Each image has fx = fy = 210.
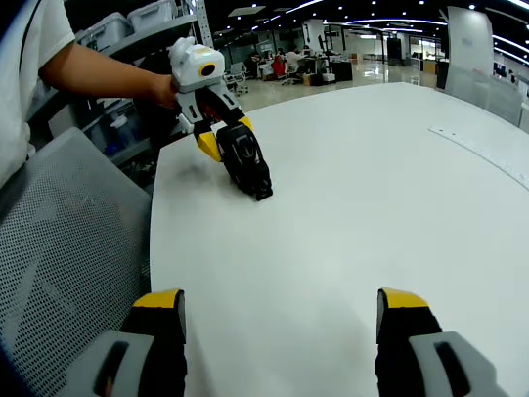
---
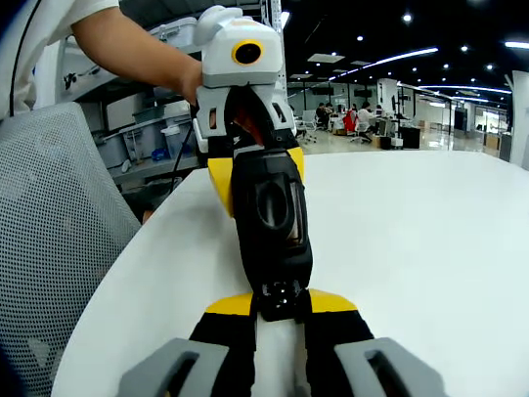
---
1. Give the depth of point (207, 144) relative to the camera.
Approximately 173 millimeters
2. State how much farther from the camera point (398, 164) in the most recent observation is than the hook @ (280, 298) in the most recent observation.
Approximately 262 millimeters
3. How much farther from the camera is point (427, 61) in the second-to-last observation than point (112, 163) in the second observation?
2256 millimeters
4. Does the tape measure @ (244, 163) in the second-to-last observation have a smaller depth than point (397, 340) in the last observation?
No
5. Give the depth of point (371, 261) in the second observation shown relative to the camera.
Approximately 141 millimeters
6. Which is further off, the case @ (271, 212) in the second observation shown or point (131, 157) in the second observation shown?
Point (131, 157) in the second observation shown
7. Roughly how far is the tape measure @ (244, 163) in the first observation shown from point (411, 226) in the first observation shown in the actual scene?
Approximately 209 millimeters
